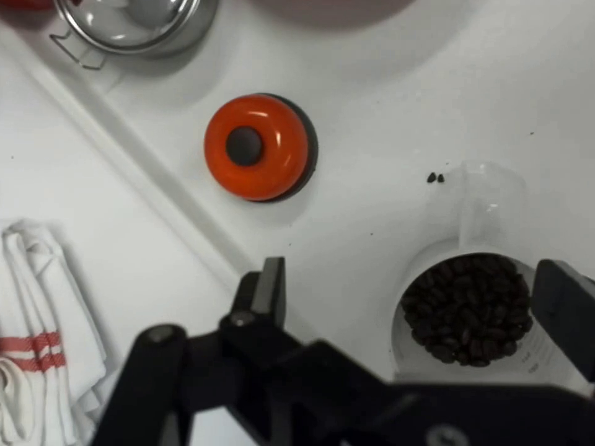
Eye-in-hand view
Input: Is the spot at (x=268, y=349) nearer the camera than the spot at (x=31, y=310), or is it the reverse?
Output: the spot at (x=268, y=349)
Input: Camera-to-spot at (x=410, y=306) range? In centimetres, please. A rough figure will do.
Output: about 27 cm
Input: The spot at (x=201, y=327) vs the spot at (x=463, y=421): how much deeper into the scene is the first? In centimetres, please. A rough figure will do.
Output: about 25 cm
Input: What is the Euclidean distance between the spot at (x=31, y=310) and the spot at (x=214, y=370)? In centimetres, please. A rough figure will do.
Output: about 26 cm
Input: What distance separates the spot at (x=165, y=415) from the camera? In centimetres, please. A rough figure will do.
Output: about 9 cm
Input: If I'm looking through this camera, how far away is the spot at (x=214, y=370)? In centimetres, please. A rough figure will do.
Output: about 11 cm
